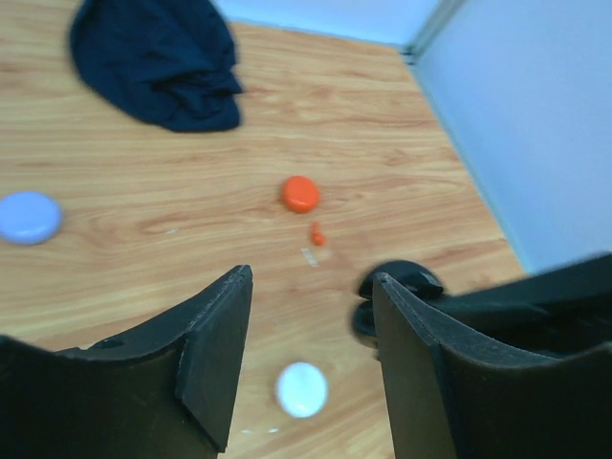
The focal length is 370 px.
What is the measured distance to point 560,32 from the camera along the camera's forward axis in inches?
23.66

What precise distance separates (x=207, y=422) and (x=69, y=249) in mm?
314

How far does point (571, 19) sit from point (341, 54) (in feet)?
1.211

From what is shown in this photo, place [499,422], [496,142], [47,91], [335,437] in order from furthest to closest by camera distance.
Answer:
1. [496,142]
2. [47,91]
3. [335,437]
4. [499,422]

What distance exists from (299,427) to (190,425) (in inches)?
12.01

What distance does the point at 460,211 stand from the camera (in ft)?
2.000

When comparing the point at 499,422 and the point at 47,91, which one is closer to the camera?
the point at 499,422

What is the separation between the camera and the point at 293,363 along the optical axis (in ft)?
1.185

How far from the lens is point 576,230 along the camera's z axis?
0.623 m

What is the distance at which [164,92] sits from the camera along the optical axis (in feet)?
1.399

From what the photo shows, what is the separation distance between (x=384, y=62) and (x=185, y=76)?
1.460ft

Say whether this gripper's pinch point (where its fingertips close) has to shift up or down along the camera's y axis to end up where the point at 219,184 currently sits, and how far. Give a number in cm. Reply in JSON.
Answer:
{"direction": "up", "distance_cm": 7.6}

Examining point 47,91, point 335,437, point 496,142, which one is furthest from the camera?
point 496,142

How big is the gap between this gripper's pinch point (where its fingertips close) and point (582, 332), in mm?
148

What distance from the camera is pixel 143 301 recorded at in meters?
0.344

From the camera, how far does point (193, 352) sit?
0.081 m

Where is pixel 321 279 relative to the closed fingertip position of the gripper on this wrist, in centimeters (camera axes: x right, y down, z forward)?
(1.2, 3.6, 28.7)

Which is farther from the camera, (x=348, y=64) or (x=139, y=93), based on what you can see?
(x=348, y=64)

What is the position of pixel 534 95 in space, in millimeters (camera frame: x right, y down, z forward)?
(390, -242, 649)

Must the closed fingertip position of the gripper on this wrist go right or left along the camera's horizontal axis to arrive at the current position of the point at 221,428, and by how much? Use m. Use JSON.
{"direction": "left", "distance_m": 0.025}

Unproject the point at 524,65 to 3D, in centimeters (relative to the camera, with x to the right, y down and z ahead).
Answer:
(37.8, -29.7, 65.6)

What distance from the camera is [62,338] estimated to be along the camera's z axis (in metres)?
0.304

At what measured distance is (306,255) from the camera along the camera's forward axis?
0.443 meters

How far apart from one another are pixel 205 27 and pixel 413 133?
381 mm

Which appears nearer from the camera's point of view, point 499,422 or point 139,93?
point 499,422

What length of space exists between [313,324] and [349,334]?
0.045 metres

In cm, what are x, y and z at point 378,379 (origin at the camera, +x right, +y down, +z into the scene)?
(7.3, 16.0, 40.8)
